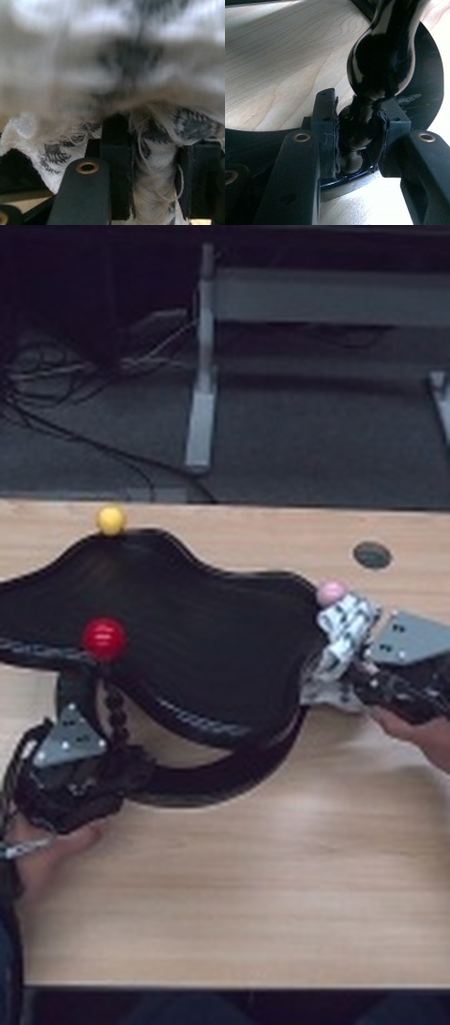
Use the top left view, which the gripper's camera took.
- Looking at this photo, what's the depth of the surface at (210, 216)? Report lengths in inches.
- Maybe 3.0 inches.
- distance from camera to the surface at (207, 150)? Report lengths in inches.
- Around 2.9 inches.
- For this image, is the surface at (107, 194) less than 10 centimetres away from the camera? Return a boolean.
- True
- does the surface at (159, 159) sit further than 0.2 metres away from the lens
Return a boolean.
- False
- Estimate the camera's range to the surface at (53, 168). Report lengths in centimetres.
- The depth is 9.5 centimetres.
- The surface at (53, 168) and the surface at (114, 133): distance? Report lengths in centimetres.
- Close to 2.9 centimetres.
